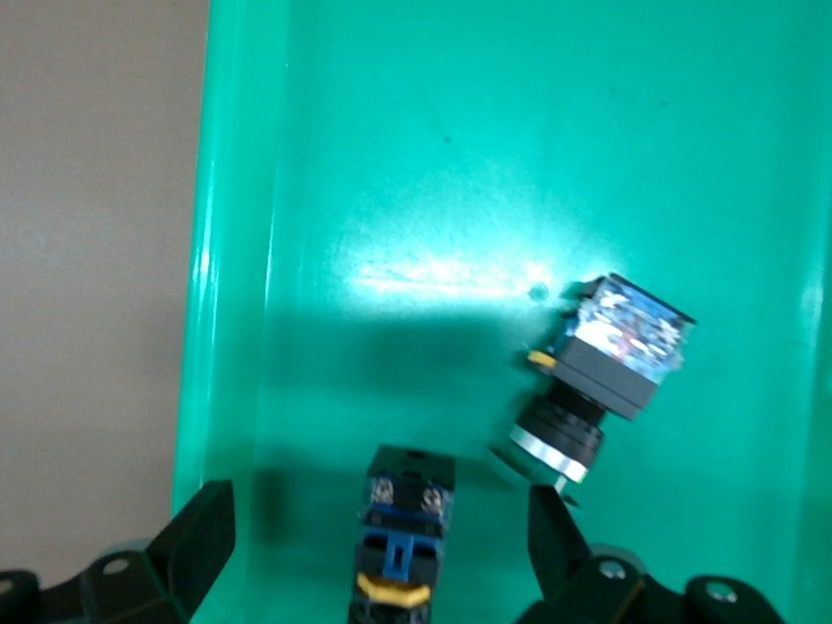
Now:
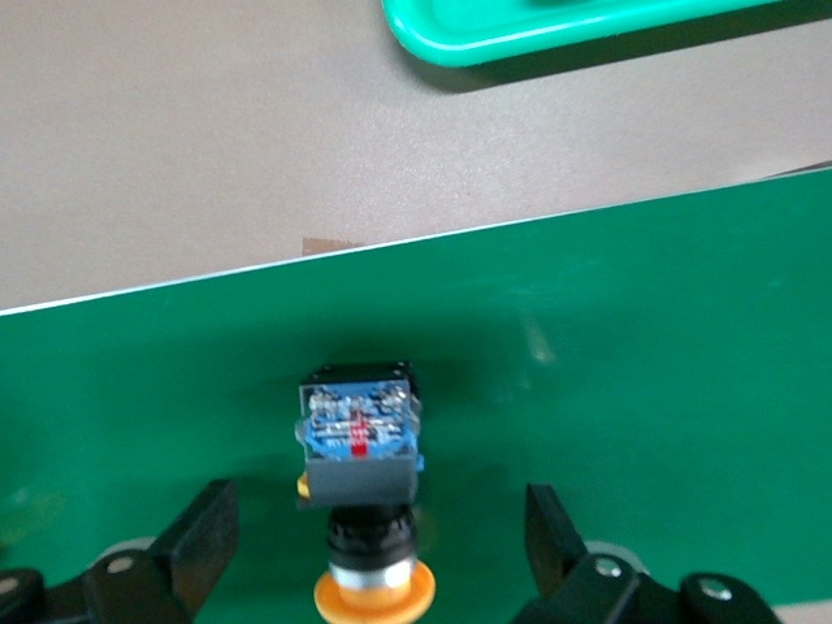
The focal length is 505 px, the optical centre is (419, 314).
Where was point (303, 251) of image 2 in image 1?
out of view
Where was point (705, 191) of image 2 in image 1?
out of view
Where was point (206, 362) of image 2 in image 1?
out of view
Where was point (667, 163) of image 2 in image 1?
out of view
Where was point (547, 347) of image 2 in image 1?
out of view
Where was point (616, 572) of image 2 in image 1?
on the gripper
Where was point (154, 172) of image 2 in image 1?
out of view
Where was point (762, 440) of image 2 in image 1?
out of view
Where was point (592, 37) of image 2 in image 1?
out of view
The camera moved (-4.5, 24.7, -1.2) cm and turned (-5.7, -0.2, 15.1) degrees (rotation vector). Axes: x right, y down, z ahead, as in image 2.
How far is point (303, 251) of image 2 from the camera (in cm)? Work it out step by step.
Match in image 1: out of view, so can't triangulate
Estimated depth ≈ 24.0 cm
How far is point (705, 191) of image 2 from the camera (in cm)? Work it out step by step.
Match in image 1: out of view, so can't triangulate
Estimated depth ≈ 16.1 cm
